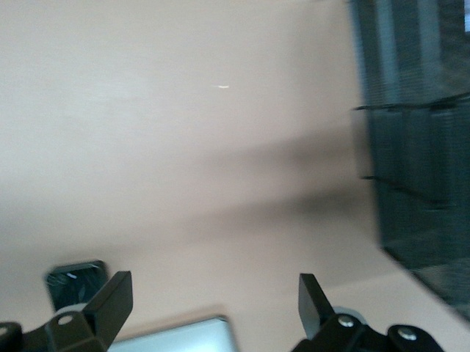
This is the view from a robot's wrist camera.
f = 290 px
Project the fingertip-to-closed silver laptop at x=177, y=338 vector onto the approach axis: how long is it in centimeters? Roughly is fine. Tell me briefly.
The closed silver laptop at x=177, y=338 is 21 cm ahead.

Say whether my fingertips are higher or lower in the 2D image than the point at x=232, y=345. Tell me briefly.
The fingertips are higher in the 2D image.

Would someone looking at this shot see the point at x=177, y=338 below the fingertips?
Yes.

